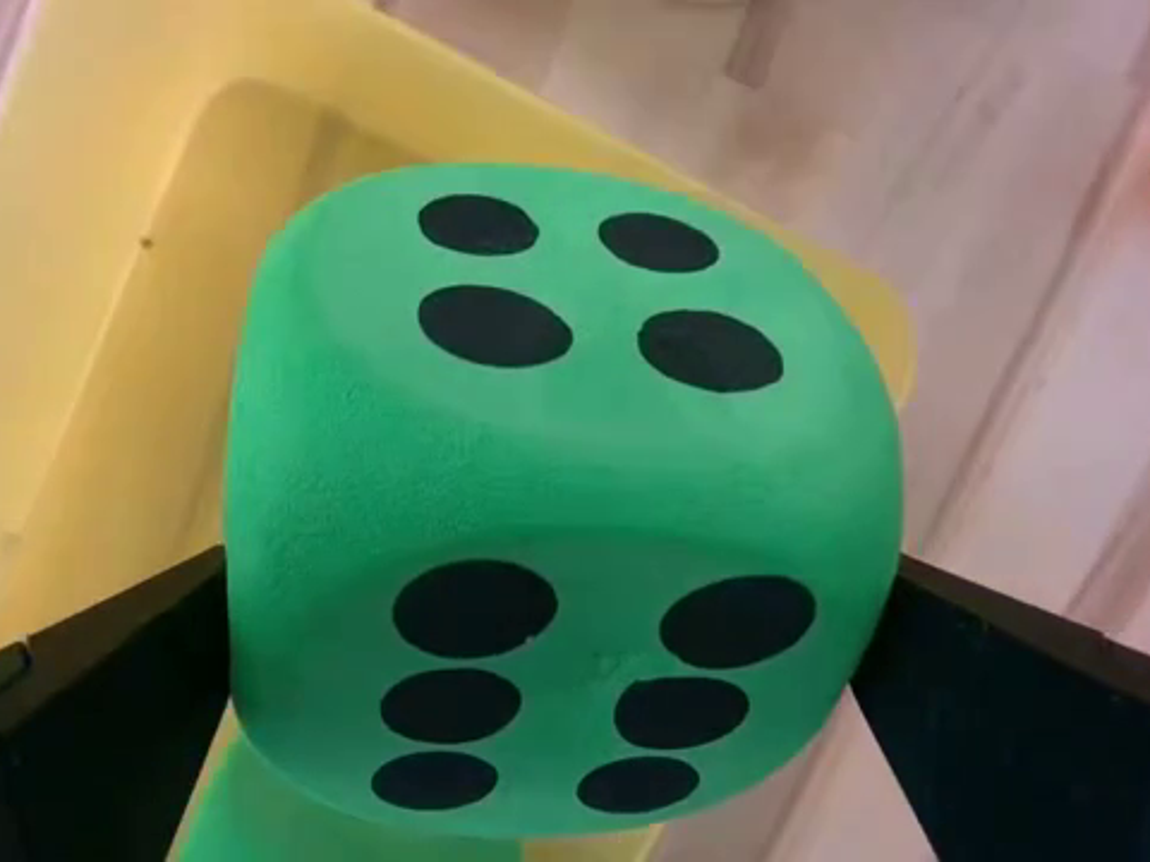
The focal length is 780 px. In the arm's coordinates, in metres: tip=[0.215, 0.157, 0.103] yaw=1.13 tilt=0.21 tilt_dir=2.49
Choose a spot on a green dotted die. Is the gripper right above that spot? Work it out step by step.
Green dotted die: pixel (557, 480)
Going straight down, the gripper lands at: (536, 573)
Error right in the picture ≈ -0.003 m
Error up in the picture ≈ 0.020 m
Picture right, in the arm's axes = (cos(yaw), sin(yaw)) = (cos(1.13), sin(1.13)) = (0.427, 0.904)
Picture up, in the arm's axes = (-sin(yaw), cos(yaw)) = (-0.904, 0.427)
Move = error right × picture right + error up × picture up = -0.003 × (0.427, 0.904) + 0.020 × (-0.904, 0.427) = (-0.019, 0.006) m
New position = tip + move = (0.215, 0.157) + (-0.019, 0.006) = (0.196, 0.163) m
Length of the move = √((-0.019)² + 0.006²) = 0.01992 m
Lined up (within 0.02 m)? 0.01992 < 0.02, so yes
